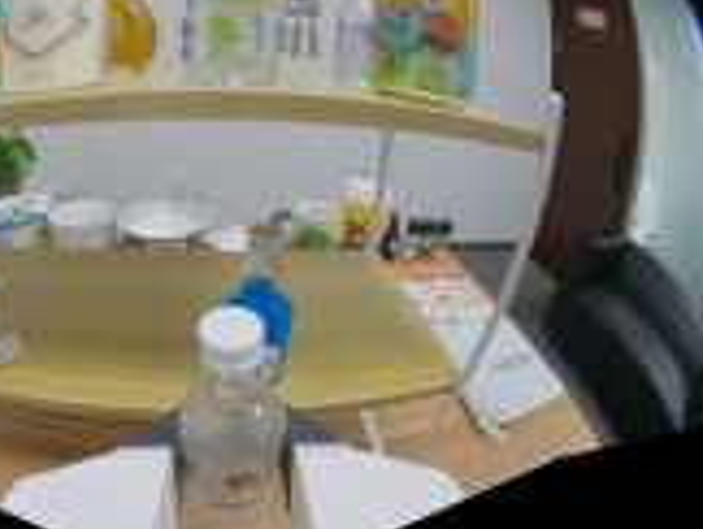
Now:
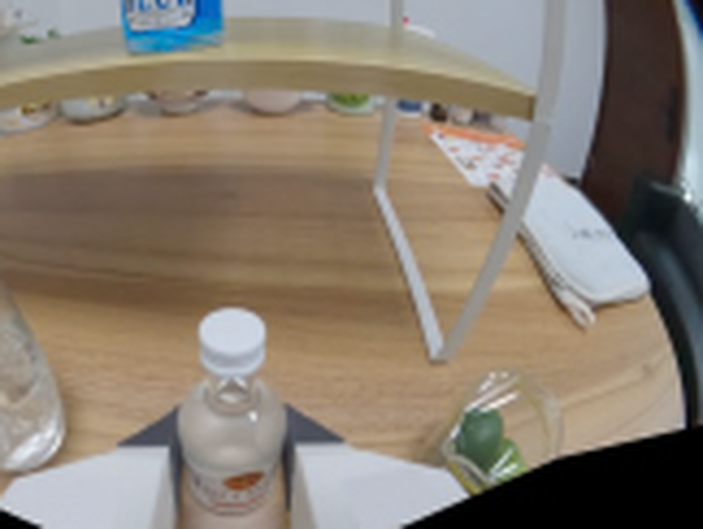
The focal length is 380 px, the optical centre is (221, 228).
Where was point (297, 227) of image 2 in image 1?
hidden
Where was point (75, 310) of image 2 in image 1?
hidden
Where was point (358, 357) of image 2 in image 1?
hidden
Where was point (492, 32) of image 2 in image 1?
hidden
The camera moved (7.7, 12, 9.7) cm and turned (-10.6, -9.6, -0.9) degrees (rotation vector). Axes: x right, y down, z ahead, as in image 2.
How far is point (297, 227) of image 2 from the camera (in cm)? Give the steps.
Same point in image 1: hidden, so can't triangulate
Depth by eye ≈ 30.5 cm
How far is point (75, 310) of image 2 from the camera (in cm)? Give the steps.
Same point in image 1: hidden, so can't triangulate
Depth by eye ≈ 24.0 cm
